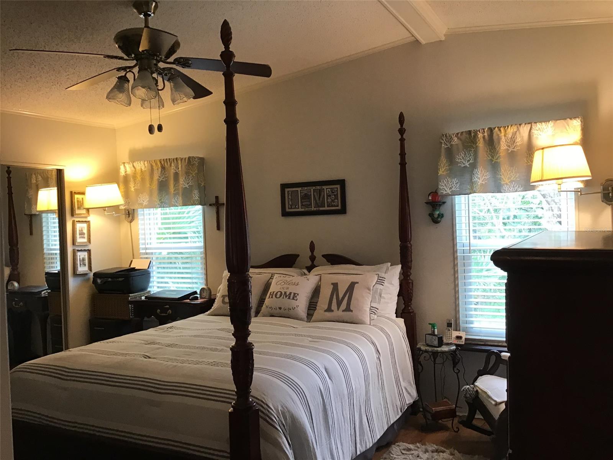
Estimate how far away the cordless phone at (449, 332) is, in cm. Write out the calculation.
Edge pixels: (449, 318), (448, 343)
Actual size parallel to the image plane: about 17.2 cm
Apparent size = sqrt((449 - 448)^2 + (343 - 318)^2) = 25 px
Focal length: about 550 px
Depth = focal length * actual size / apparent size = 550 * 17.2 / 25 = 378.4 cm
